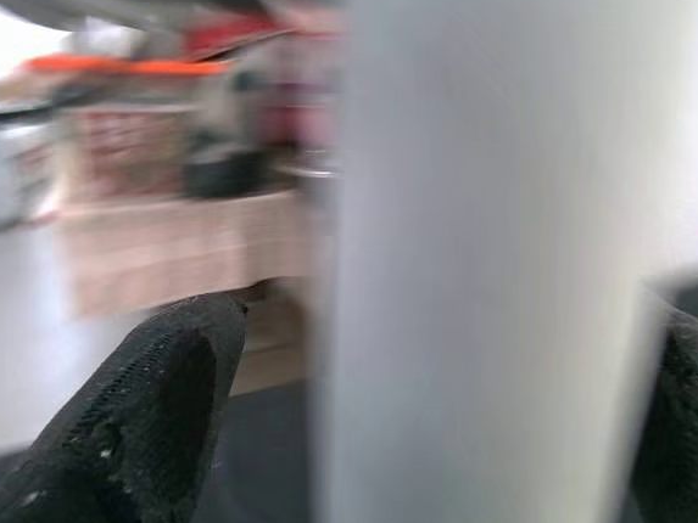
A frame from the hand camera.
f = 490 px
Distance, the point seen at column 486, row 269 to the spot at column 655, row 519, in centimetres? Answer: Approximately 4.8 centimetres
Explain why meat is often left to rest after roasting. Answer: Resting lets the juices settle back through the meat, so less is lost when it is carved.
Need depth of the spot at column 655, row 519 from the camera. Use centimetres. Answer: Approximately 6.1 centimetres
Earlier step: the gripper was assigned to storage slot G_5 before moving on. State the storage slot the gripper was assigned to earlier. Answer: The gripper was assigned to storage slot G_5.
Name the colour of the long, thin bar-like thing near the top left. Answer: Bright orange
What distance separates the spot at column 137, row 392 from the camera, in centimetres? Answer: Approximately 6.6 centimetres
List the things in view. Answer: Dark gripper fingers, large pale object, beige cloth-like covering, blurry background clutter
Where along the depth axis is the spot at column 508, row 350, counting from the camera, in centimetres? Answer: Approximately 4.1 centimetres
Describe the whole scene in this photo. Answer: A large, blurry, pale surface fills the middle and right of the view, very close to the camera, with dark, rough-textured gripper fingers at the lower left and right edges. Behind it on the left is a cluttered, out-of-focus area with a beige cloth-like covering and assorted items on top. The picture is too blurred to make out most of the background objects.
